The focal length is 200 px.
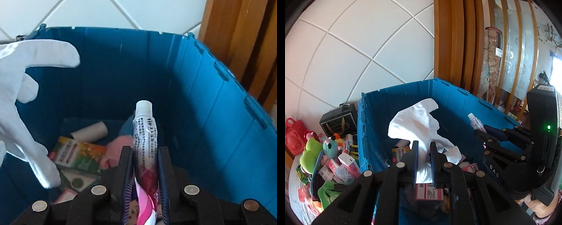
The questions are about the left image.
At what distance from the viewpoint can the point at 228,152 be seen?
28.5 cm

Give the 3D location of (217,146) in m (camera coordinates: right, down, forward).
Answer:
(0.137, 0.060, 0.317)

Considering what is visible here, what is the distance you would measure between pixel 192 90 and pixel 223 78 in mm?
111

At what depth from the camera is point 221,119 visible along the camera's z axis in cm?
31.2

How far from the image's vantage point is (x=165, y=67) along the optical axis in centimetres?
53.9

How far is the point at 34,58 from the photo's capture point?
0.12 metres

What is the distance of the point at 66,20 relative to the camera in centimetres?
65.3

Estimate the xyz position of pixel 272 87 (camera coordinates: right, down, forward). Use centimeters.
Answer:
(62.3, -10.9, 74.9)

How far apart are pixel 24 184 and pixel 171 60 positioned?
47.0cm

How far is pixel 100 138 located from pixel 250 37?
0.63 m

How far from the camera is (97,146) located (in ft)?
1.53

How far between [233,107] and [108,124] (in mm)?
404

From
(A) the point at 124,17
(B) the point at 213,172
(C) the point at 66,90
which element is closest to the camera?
(B) the point at 213,172

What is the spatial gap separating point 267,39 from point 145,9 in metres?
0.49

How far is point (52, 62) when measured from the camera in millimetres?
132

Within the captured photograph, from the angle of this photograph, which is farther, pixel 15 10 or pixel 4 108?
pixel 15 10

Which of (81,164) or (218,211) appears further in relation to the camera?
(81,164)

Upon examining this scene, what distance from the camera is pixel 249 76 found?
0.72 m

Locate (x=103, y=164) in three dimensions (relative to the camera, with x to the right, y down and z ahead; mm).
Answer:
(-76, 114, 412)

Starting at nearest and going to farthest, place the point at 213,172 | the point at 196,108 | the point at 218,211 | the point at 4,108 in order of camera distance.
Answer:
the point at 218,211, the point at 4,108, the point at 213,172, the point at 196,108

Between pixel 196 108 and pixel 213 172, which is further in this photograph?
pixel 196 108

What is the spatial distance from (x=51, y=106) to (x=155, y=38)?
329mm

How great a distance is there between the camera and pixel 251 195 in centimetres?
21.8
